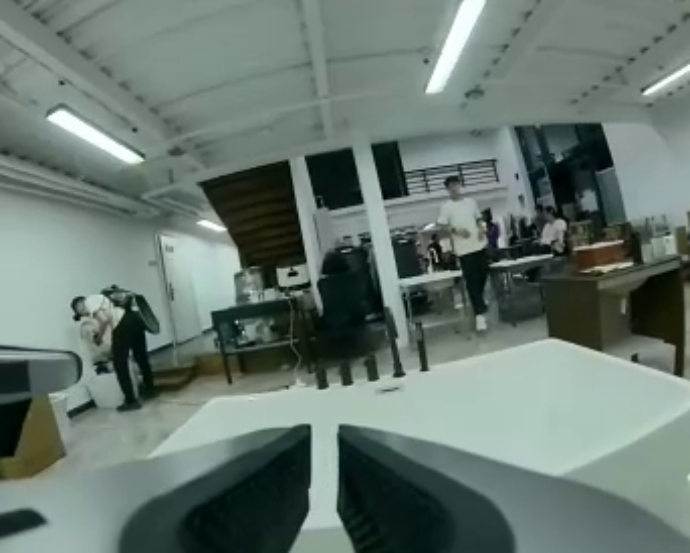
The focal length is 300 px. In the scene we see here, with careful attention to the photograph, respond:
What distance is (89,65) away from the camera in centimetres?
159.6

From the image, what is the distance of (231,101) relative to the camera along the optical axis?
9.099 ft

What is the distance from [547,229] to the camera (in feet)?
14.94

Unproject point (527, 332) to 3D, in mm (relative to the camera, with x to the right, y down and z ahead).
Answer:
(2125, 636, 3267)

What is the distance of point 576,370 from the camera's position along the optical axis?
0.88 meters

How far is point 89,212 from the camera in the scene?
3.41m

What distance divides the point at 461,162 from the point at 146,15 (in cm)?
555.0

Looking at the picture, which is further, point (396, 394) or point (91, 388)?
point (91, 388)

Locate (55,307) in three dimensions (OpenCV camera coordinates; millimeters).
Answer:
(-3369, 365, 2680)

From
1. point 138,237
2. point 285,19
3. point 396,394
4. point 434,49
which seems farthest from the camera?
point 138,237

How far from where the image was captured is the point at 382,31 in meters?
2.19

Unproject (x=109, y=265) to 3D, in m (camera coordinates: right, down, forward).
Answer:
(-3.422, -0.169, 3.729)

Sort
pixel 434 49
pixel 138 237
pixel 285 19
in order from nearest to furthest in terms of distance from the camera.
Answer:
pixel 285 19 < pixel 434 49 < pixel 138 237

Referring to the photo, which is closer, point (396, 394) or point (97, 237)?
point (396, 394)

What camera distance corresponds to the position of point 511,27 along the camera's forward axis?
2.19m

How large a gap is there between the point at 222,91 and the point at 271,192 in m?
2.16

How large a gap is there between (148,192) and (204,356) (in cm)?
248.4

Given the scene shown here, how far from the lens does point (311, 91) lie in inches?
116.56

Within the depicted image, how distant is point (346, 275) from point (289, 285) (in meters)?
1.38

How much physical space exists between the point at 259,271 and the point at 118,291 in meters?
2.30

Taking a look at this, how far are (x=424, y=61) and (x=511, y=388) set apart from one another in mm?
3122

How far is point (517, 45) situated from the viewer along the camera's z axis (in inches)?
91.73
